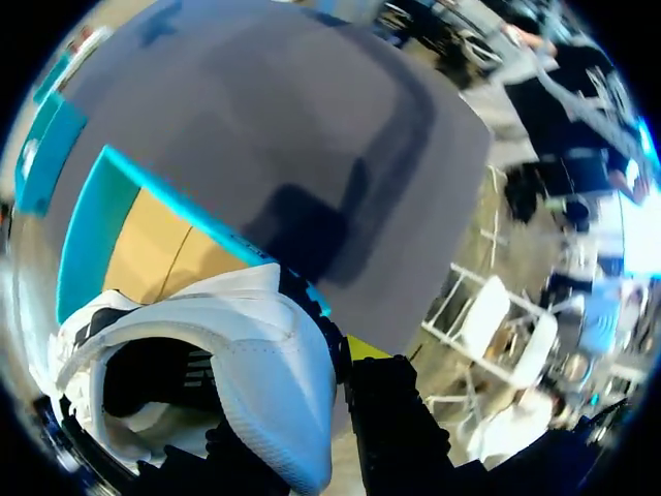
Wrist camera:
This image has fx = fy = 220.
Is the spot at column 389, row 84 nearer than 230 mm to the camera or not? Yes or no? no
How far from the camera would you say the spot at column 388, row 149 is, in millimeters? approximately 376 mm
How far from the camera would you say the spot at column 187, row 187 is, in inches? approximately 11.9 in
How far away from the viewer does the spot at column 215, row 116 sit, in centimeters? approximately 30.6 cm
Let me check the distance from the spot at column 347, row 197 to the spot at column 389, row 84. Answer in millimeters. approximately 315 mm
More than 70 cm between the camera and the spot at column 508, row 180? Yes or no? yes
